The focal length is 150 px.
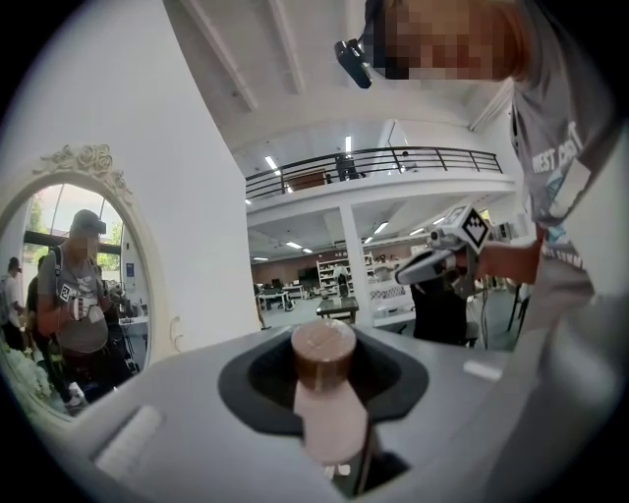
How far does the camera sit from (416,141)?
281.7 cm

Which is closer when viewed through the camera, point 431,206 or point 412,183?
point 412,183

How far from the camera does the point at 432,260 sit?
226 millimetres

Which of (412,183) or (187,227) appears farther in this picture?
(412,183)

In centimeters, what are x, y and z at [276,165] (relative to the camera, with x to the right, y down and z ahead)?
(-137.3, -292.8, 445.7)

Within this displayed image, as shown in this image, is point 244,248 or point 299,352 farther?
point 244,248

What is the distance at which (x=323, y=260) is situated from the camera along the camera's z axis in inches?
231.62

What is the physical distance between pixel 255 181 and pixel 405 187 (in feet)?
11.120

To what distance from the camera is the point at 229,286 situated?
72.8cm

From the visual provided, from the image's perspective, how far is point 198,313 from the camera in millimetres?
481

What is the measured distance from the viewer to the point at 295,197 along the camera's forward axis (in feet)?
8.892

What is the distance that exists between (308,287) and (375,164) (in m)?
4.626

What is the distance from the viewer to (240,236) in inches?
36.12

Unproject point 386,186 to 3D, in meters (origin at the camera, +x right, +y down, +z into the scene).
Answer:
(1.385, -1.351, 2.697)

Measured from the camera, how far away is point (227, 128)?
9.448 feet

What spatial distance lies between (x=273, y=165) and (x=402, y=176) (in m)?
3.865

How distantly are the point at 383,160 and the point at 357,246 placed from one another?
2.306 meters
